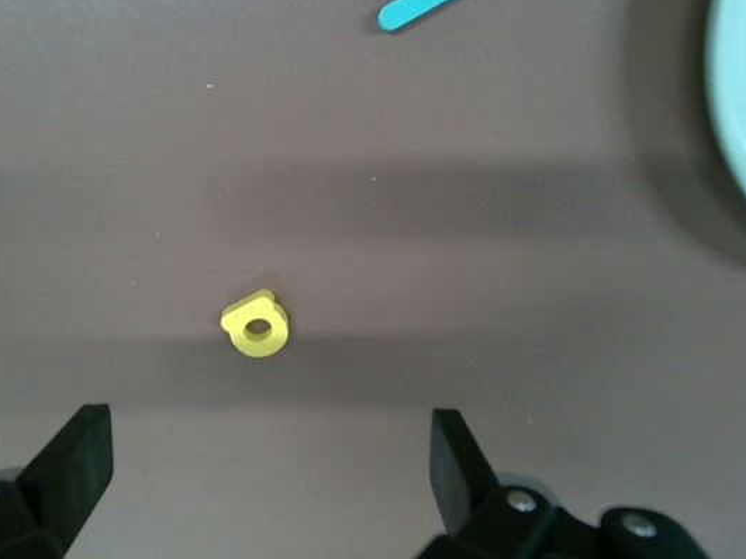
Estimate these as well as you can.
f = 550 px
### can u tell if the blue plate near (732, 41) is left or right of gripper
Right

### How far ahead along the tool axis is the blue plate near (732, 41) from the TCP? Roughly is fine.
About 3 cm

